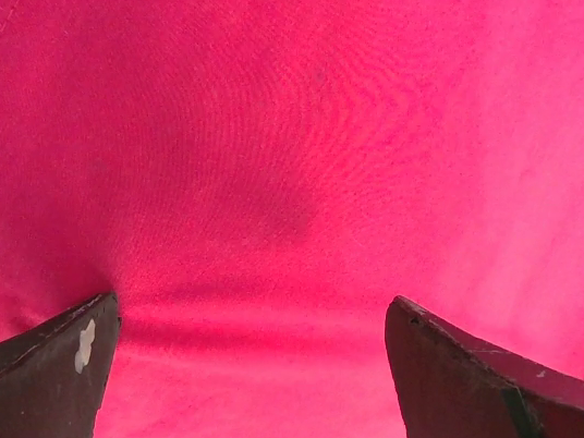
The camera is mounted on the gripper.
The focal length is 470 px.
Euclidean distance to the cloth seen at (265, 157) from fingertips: 0.048 meters
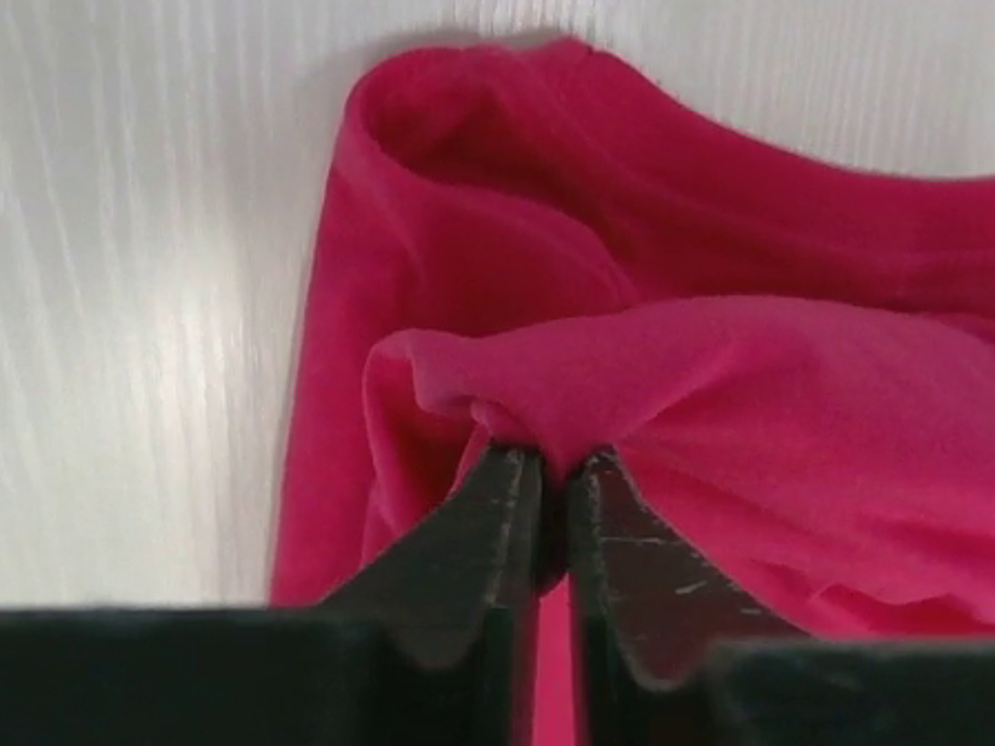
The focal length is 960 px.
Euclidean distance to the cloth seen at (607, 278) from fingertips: 0.063 meters
